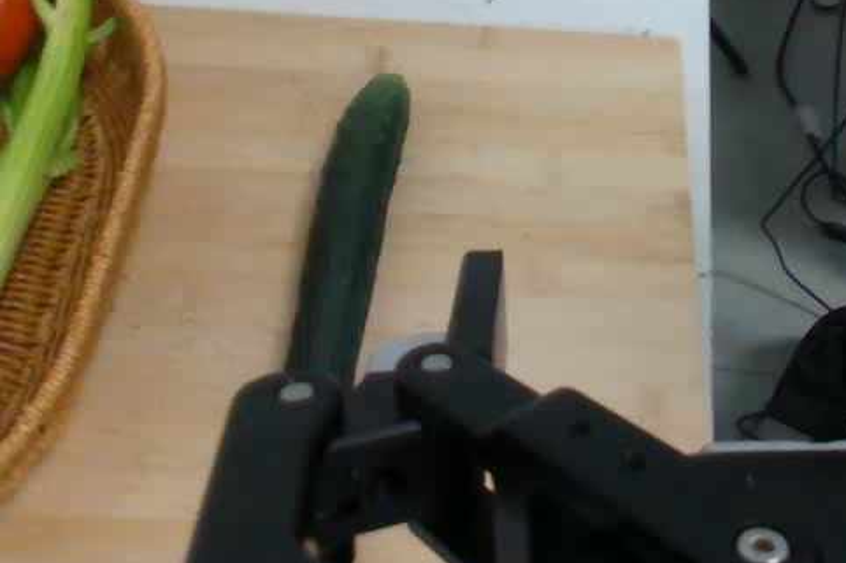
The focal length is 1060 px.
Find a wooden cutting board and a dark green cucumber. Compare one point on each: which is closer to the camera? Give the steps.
Wooden cutting board: at (544, 193), depth ≈ 61.3 cm
Dark green cucumber: at (353, 230), depth ≈ 55.0 cm
Depths: 55.0 < 61.3
Closer: dark green cucumber
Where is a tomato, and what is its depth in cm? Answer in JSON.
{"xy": [16, 7], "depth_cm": 55.8}
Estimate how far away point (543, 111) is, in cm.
64.6
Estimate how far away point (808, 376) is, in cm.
118.6
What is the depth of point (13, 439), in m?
0.464
